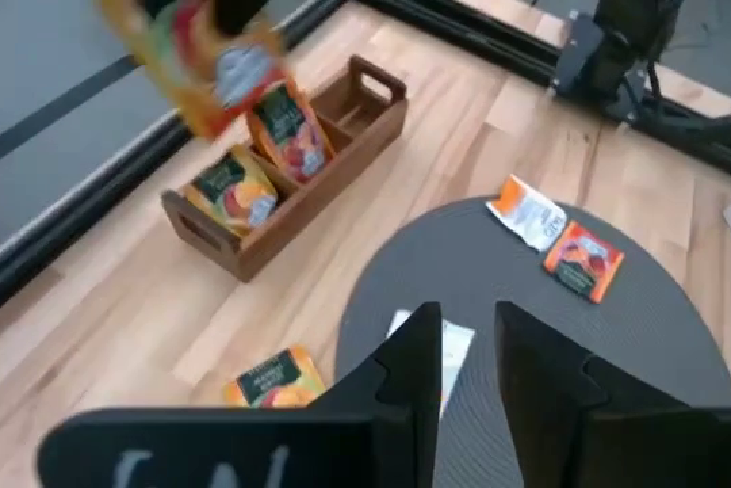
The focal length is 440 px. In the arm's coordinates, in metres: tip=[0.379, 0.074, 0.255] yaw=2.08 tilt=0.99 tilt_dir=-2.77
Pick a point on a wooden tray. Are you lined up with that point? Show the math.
Wooden tray: pixel (362, 115)
Going straight down, the gripper lands at: (369, 481)
Offset right in the image ≈ -0.042 m
Offset up in the image ≈ 0.356 m
Image right, in the arm's axes = (cos(yaw), sin(yaw)) = (cos(2.08), sin(2.08)) = (-0.487, 0.873)
Image up, in the arm's axes = (-sin(yaw), cos(yaw)) = (-0.873, -0.487)
Move = offset right × image right + offset up × image up = -0.042 × (-0.487, 0.873) + 0.356 × (-0.873, -0.487) = (-0.290, -0.210) m
Goal = tip + move = (0.379, 0.074) + (-0.290, -0.210) = (0.089, -0.136) m
Length of the move = √((-0.290)² + (-0.210)²) = 0.358 m
Lined up (within 0.02 m)? 0.358 ≥ 0.02, so no
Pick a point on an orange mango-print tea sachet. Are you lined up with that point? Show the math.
Orange mango-print tea sachet: pixel (584, 262)
Going straight down, the gripper lands at: (369, 481)
Offset right in the image ≈ 0.201 m
Offset up in the image ≈ 0.204 m
Image right, in the arm's axes = (cos(yaw), sin(yaw)) = (cos(2.08), sin(2.08)) = (-0.487, 0.873)
Image up, in the arm's axes = (-sin(yaw), cos(yaw)) = (-0.873, -0.487)
Move = offset right × image right + offset up × image up = 0.201 × (-0.487, 0.873) + 0.204 × (-0.873, -0.487) = (-0.276, 0.076) m
Goal = tip + move = (0.379, 0.074) + (-0.276, 0.076) = (0.103, 0.150) m
Length of the move = √((-0.276)² + 0.076²) = 0.286 m
Lined up (within 0.02 m)? 0.286 ≥ 0.02, so no
